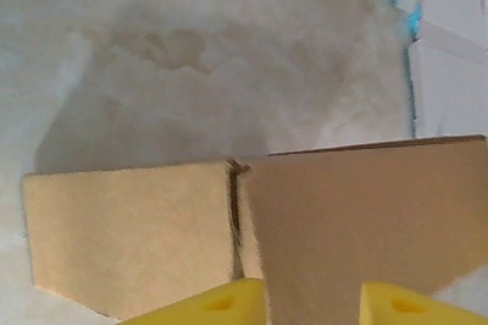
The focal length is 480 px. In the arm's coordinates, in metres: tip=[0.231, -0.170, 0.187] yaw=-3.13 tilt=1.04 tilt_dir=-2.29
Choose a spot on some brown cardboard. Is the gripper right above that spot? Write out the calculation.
Brown cardboard: pixel (128, 241)
Going straight down, the gripper lands at: (12, 270)
Offset right in the image: about 0.004 m
Offset up in the image: about 0.012 m
Image right, in the arm's axes = (cos(yaw), sin(yaw)) = (cos(-3.13), sin(-3.13)) = (-1.000, -0.012)
Image up, in the arm's axes = (-sin(yaw), cos(yaw)) = (0.012, -1.000)
Move = offset right * image right + offset up * image up = 0.004 * (-1.000, -0.012) + 0.012 * (0.012, -1.000) = (-0.004, -0.012) m
New position = tip + move = (0.231, -0.170) + (-0.004, -0.012) = (0.227, -0.182) m
Distance to move = sqrt((-0.004)^2 + (-0.012)^2) = 0.013 m
Lined up (within 0.02 m)? 0.013 < 0.02, so yes
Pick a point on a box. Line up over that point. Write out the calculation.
Box: pixel (408, 213)
Going straight down, the gripper lands at: (12, 270)
Offset right in the image: about 0.073 m
Offset up in the image: about 0.022 m
Image right, in the arm's axes = (cos(yaw), sin(yaw)) = (cos(-3.13), sin(-3.13)) = (-1.000, -0.012)
Image up, in the arm's axes = (-sin(yaw), cos(yaw)) = (0.012, -1.000)
Move = offset right * image right + offset up * image up = 0.073 * (-1.000, -0.012) + 0.022 * (0.012, -1.000) = (-0.073, -0.023) m
New position = tip + move = (0.231, -0.170) + (-0.073, -0.023) = (0.158, -0.193) m
Distance to move = sqrt((-0.073)^2 + (-0.023)^2) = 0.077 m
Lined up before the move (within 0.02 m)? 0.077 >= 0.02, so no
